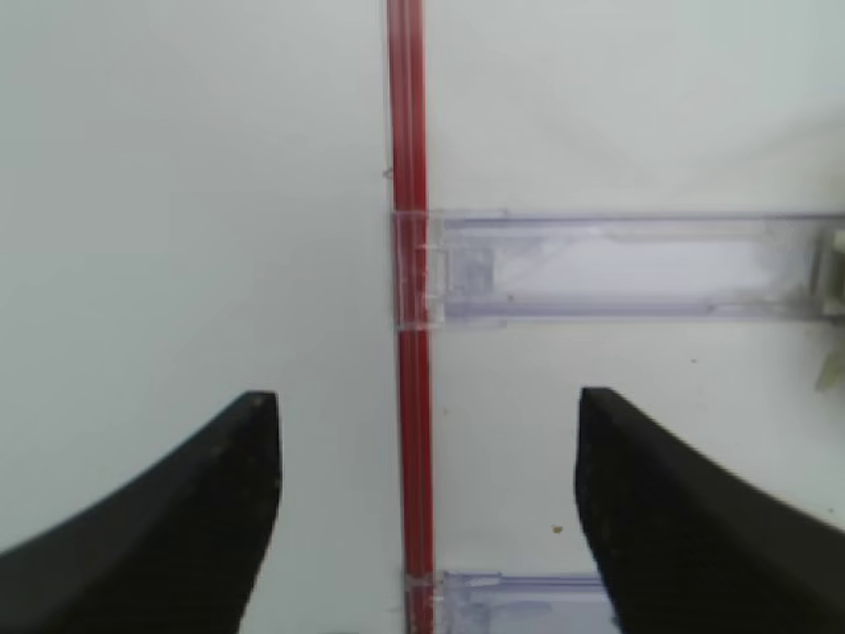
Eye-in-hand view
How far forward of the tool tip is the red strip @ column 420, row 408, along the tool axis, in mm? 93 mm
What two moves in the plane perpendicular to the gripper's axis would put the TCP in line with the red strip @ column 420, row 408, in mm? 1 mm left and 53 mm down
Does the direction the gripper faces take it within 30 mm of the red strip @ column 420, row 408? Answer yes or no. no
